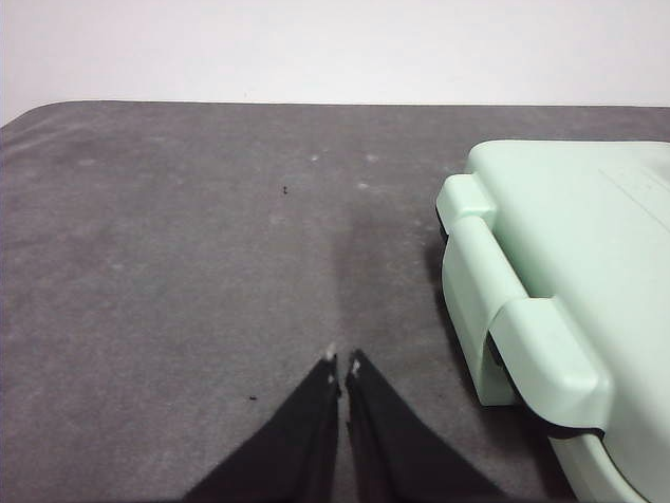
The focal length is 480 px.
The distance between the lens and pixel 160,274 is 34.4 cm.
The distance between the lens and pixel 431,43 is 64.7 cm.
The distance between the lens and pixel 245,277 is 34.3 cm.
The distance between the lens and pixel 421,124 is 62.2 cm.
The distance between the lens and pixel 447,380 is 26.7 cm.
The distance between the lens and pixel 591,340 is 17.8 cm.
